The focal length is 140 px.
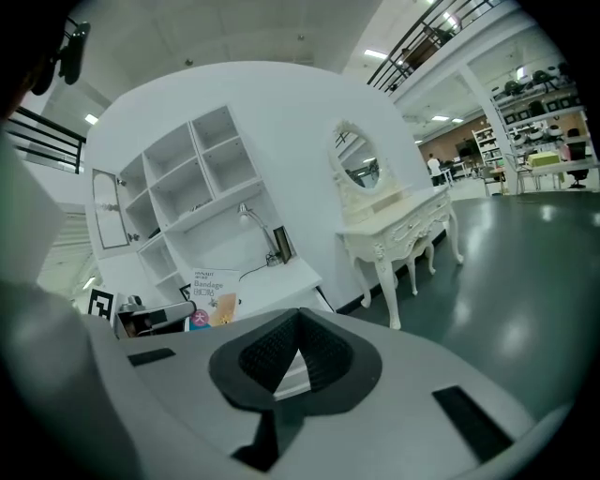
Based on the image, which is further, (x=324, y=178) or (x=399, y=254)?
(x=324, y=178)

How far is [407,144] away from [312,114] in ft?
3.603

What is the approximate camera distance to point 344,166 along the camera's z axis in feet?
3.476

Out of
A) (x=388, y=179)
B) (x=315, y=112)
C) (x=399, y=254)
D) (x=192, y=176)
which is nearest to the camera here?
(x=399, y=254)

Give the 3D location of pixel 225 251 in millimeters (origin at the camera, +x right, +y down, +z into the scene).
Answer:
(-530, 98, 934)

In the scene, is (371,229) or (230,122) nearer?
(371,229)

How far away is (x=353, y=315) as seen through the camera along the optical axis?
110.0 centimetres

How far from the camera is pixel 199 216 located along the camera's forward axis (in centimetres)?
76.6

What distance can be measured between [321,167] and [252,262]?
881 mm

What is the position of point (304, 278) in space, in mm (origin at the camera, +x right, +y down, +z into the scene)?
(16, 154, 517)

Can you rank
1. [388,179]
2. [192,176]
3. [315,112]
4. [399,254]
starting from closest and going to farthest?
[399,254]
[192,176]
[315,112]
[388,179]

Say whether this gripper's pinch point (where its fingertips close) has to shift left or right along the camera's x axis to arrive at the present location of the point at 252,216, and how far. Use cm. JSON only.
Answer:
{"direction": "left", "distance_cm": 26.8}

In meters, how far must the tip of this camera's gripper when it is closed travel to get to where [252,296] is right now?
0.526

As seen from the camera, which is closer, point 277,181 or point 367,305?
point 277,181

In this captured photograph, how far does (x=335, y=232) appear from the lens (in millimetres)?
1075

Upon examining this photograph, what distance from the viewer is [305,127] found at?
3.139ft

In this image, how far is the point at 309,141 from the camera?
974mm

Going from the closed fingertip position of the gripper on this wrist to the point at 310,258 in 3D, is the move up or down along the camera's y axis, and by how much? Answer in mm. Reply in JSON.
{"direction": "down", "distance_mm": 100}

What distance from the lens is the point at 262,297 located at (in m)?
0.510

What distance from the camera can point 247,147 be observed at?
2.323 feet

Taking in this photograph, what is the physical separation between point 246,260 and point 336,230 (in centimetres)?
71.0

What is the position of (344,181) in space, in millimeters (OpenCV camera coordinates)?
(354, -448, 1045)

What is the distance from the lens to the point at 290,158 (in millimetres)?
957

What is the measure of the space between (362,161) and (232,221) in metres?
1.189

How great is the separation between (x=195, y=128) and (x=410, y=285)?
2.094 meters

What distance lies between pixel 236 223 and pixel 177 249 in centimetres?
43.0

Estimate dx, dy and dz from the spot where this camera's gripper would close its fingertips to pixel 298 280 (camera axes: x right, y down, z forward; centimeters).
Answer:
(0.2, 11.1, 41.9)
